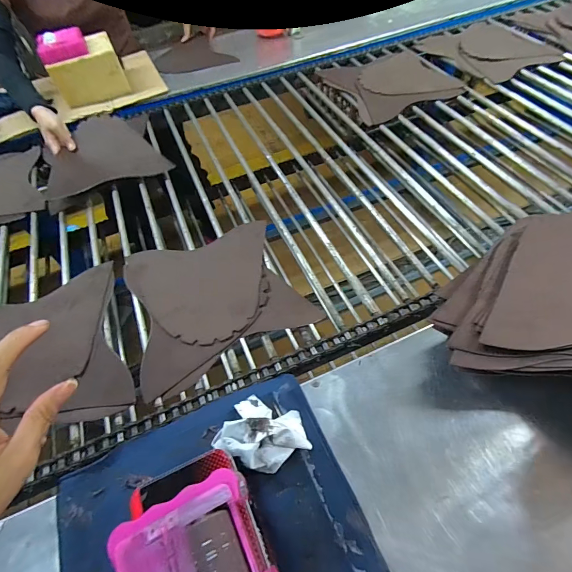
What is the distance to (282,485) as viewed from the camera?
1.295 feet

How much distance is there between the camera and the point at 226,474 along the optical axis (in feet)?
0.963

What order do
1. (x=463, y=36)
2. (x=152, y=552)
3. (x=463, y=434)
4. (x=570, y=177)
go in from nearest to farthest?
(x=152, y=552)
(x=463, y=434)
(x=570, y=177)
(x=463, y=36)

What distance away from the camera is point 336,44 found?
1133 mm

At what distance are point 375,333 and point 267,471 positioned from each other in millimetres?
246

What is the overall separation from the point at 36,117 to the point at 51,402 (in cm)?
79.8

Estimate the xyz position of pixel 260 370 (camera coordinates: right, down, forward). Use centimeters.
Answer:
(-3.6, 12.2, 49.7)

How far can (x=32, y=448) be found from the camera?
23.0cm

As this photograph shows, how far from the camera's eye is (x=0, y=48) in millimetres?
868

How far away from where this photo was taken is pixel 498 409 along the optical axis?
1.418 ft

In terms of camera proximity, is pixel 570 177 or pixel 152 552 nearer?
pixel 152 552

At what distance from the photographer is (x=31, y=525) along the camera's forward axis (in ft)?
1.262

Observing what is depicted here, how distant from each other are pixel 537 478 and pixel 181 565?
1.260 feet

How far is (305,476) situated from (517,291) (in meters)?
0.333

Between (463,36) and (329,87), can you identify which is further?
(463,36)

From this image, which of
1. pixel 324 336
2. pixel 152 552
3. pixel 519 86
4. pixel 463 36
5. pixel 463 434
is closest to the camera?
pixel 152 552

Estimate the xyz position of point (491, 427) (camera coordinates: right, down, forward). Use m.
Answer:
(0.249, 0.172, 0.419)

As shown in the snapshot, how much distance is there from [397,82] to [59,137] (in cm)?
83.9

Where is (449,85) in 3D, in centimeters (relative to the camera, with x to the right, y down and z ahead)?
(42.2, -51.5, 89.1)

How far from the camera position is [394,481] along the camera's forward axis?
15.63 inches

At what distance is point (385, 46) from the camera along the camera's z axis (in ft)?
3.515

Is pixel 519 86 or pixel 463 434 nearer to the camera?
pixel 463 434

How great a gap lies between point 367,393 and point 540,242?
0.297 meters
